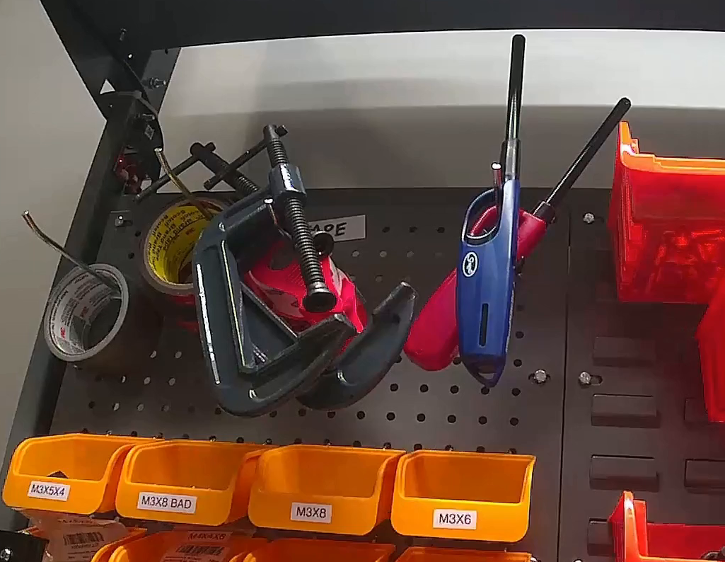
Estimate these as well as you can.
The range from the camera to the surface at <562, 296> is 57.0 centimetres.
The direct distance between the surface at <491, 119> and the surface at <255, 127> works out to 29.2 centimetres.
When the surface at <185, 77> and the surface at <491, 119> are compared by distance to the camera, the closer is the surface at <491, 119>.
